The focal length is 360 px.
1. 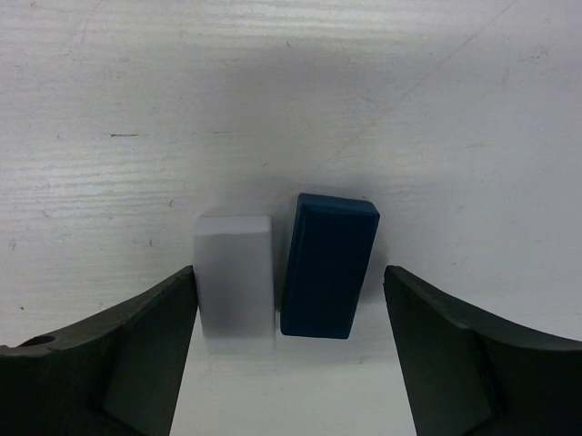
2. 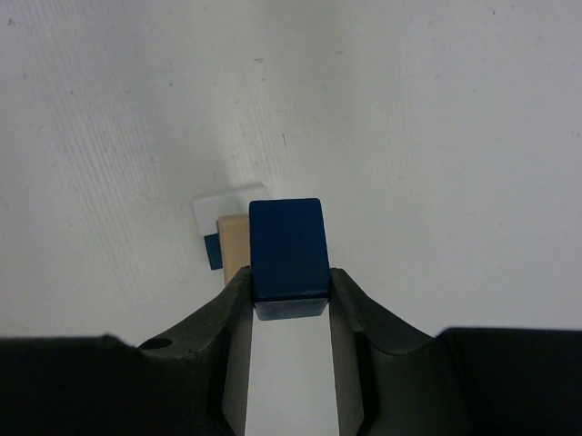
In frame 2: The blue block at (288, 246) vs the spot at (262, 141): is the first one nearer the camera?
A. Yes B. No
A
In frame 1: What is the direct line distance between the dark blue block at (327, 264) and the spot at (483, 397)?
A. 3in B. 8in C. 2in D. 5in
A
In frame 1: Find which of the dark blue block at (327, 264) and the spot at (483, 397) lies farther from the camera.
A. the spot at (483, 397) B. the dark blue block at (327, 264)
B
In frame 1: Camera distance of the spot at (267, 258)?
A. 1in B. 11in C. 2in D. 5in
D
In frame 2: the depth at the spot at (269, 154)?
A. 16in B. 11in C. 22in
B
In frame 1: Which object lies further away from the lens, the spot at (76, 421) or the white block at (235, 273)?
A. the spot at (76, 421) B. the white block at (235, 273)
B
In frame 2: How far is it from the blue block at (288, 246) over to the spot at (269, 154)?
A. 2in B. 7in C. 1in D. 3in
B
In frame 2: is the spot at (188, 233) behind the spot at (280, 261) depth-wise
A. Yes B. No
A
